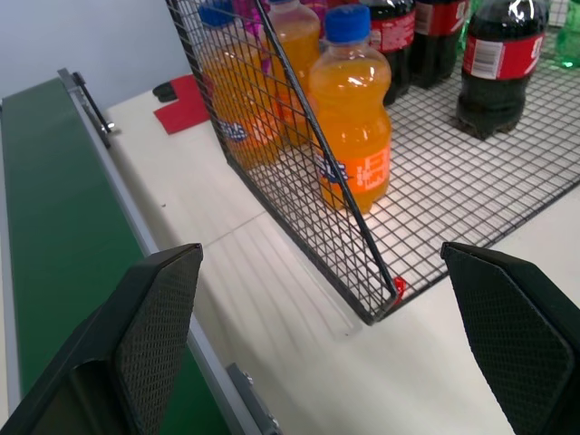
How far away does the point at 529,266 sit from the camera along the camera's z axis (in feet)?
0.25

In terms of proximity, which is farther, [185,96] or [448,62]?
[185,96]

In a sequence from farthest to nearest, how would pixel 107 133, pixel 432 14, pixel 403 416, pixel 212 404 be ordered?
pixel 107 133, pixel 432 14, pixel 403 416, pixel 212 404

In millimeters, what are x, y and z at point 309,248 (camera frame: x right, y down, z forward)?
(16, 23, 295)

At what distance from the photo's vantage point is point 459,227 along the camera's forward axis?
0.922 ft

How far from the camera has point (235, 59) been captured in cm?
27.8

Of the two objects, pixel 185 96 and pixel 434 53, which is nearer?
pixel 434 53

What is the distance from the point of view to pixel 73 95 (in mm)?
449

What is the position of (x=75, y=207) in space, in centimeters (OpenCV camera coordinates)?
(-16.8, -1.1, 27.6)

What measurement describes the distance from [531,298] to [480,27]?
0.997 ft

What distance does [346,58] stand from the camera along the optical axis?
9.00 inches

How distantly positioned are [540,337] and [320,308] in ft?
0.65

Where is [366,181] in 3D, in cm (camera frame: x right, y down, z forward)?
(6.0, -3.1, 27.8)

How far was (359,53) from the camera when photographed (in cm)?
22.8

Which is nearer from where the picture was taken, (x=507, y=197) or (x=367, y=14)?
(x=367, y=14)

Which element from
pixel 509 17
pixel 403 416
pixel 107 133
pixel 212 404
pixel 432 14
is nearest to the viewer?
pixel 212 404

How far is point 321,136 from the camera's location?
16.7 centimetres

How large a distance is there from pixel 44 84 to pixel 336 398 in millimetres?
545

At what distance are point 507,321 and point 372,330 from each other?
0.568 ft

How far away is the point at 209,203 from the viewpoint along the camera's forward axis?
36.0 cm

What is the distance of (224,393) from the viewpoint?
156 millimetres

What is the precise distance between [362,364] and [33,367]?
0.18 metres

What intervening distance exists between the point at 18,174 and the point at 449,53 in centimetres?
46.2
